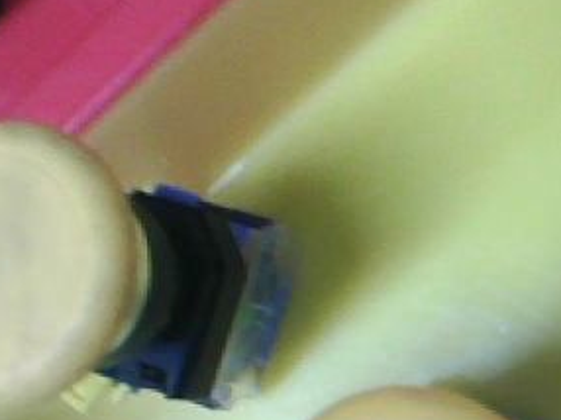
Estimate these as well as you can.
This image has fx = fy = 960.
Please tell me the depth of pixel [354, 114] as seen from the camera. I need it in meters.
That's 0.20 m.
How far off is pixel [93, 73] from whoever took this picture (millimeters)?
The depth is 185 mm.
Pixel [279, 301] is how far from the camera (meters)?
It's 0.19 m away.
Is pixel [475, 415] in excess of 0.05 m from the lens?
Yes
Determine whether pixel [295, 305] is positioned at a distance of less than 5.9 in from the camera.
No
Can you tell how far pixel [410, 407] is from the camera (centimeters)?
That's 12 cm.
